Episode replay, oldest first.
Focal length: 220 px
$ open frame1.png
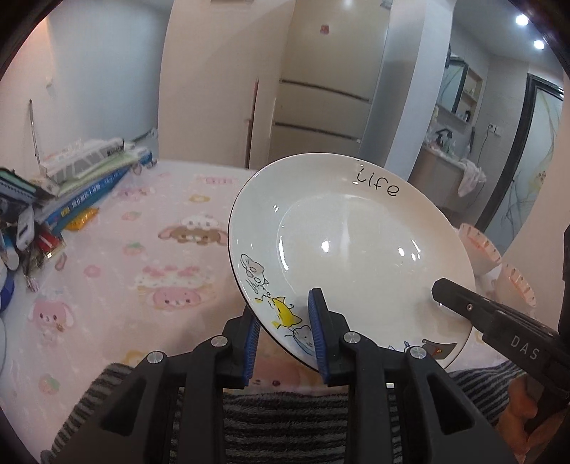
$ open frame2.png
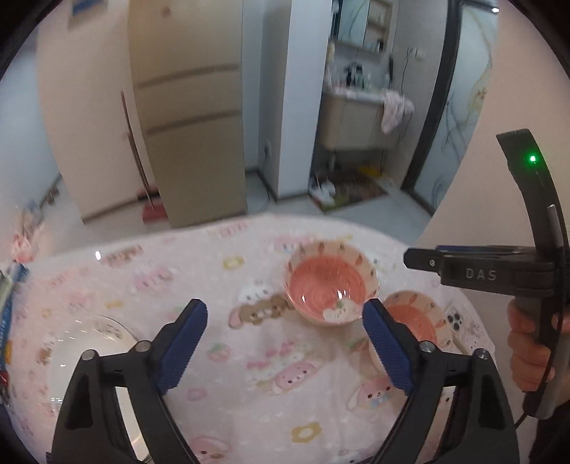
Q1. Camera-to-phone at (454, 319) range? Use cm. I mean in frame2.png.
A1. About 26.7 centimeters

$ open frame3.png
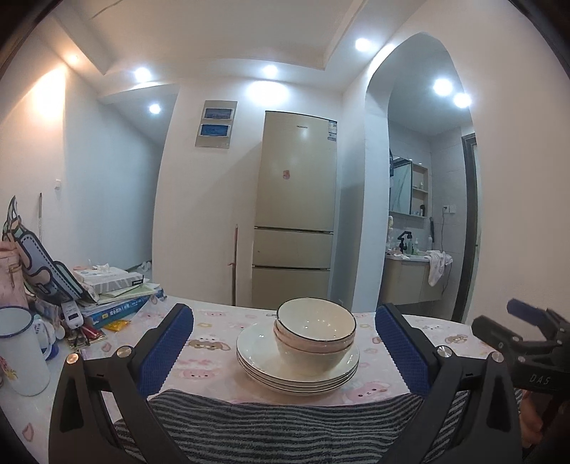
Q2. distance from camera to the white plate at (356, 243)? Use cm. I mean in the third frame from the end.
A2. About 17.4 centimeters

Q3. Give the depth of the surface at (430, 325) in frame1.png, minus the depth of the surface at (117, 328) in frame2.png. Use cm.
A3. -7.2 centimeters

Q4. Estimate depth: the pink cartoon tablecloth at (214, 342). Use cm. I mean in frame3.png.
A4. About 39.4 centimeters

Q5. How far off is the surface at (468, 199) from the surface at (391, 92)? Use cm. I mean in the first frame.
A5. About 118.1 centimeters

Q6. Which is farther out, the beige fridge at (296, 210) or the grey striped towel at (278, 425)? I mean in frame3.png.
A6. The beige fridge

